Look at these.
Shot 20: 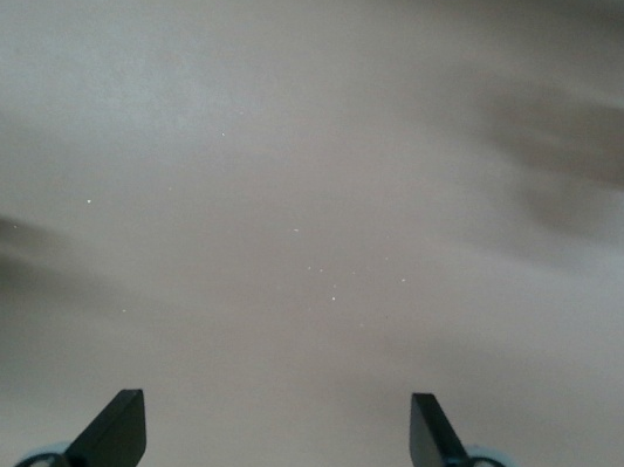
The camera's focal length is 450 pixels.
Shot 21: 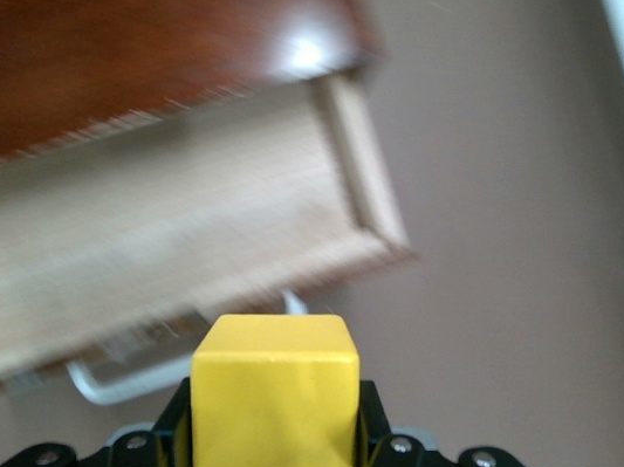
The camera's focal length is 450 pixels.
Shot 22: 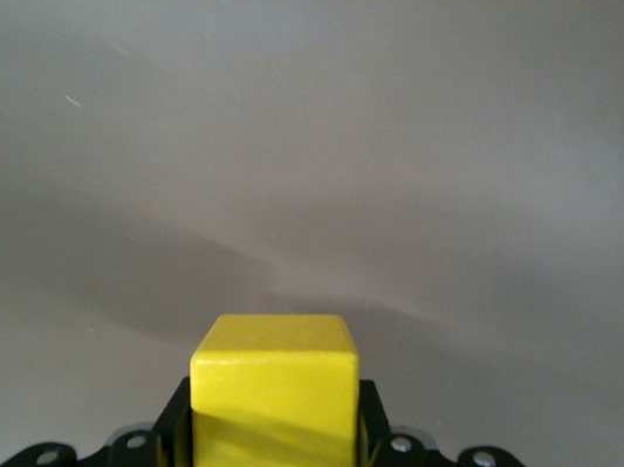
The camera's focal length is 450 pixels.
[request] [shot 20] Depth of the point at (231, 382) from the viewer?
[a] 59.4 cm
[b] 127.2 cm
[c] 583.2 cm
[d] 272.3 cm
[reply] a
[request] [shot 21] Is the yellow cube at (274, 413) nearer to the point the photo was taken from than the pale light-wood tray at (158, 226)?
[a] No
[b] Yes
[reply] b
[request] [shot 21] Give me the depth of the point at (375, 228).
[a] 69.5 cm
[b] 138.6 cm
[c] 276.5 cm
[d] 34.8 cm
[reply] d
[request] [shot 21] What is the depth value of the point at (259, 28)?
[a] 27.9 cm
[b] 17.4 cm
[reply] a
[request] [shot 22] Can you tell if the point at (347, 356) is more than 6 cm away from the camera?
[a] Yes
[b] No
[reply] a
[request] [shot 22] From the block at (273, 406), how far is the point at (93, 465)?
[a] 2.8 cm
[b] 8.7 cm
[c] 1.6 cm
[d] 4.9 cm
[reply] d
